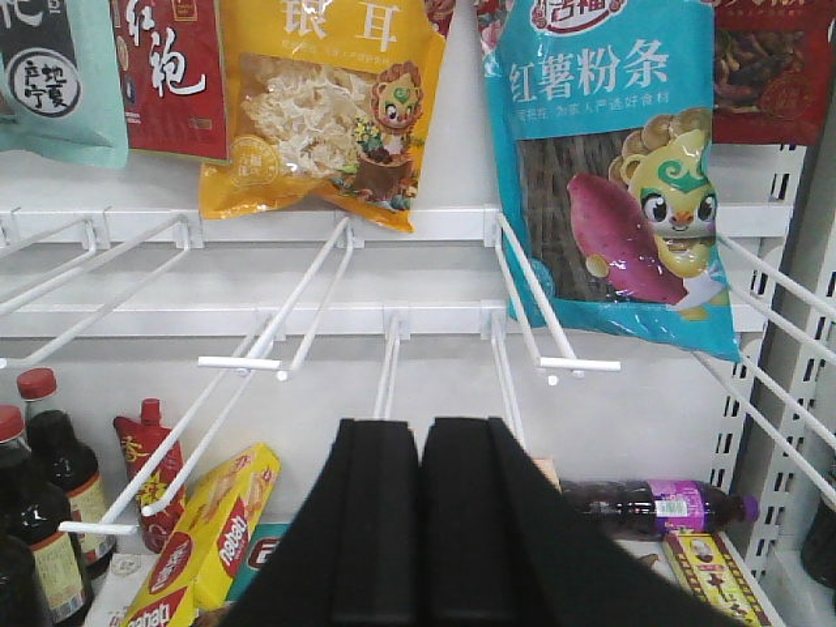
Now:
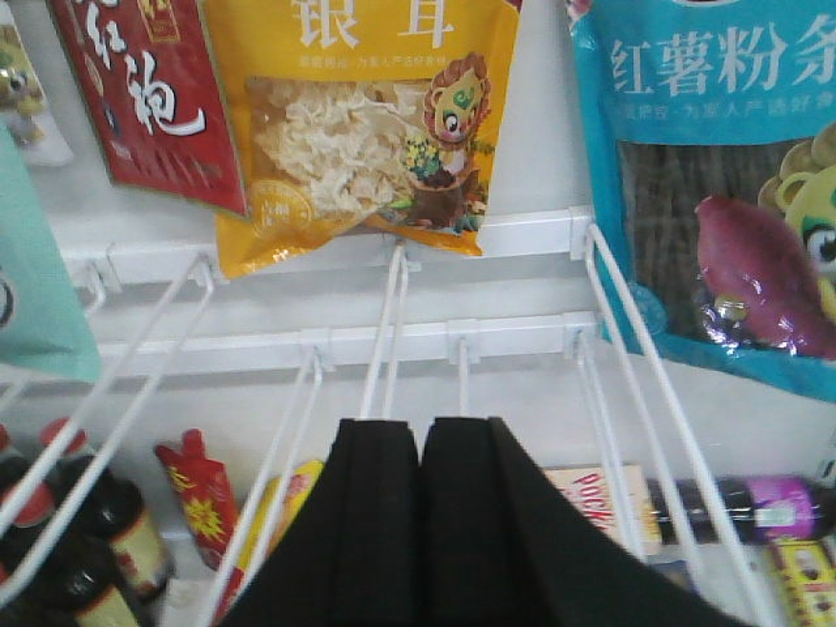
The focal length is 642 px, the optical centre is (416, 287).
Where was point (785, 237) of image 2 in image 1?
[629, 204]
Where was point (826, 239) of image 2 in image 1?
[656, 204]
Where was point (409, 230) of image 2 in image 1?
[354, 203]
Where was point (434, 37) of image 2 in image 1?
[382, 43]
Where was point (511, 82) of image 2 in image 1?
[441, 99]
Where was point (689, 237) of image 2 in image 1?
[565, 211]
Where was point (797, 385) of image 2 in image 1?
[648, 333]
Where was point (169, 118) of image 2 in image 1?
[178, 80]
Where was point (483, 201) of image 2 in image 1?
[415, 186]
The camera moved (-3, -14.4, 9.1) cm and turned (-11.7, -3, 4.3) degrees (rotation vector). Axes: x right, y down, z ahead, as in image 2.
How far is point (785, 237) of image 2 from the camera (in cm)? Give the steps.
Same point in image 1: (629, 204)
Lens distortion: small
With the camera's turn undone = (629, 204) rotated by (11.7, 3, -4.3) degrees = (667, 43)
Shift in y = 43 - 237 = -194 px
Pixels from centre = 43 - 287 = -244 px
Depth = (focal length * move down - pixels from centre * move ahead) / shift = (642 * (-14.4) - (-244) * 9.1) / (-194) = (-9244.8 - (-2220.4)) / (-194) = -7024.4 / (-194) = 36.2 cm
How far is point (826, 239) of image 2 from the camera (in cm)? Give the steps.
Same point in image 1: (656, 204)
Lens distortion: small
With the camera's turn undone = (656, 204) rotated by (11.7, 3, -4.3) degrees = (697, 41)
Shift in y = 41 - 239 = -198 px
Pixels from centre = 41 - 287 = -246 px
Depth = (focal length * move down - pixels from centre * move ahead) / shift = (642 * (-14.4) - (-246) * 9.1) / (-198) = (-9244.8 - (-2238.6)) / (-198) = -7006.2 / (-198) = 35.4 cm
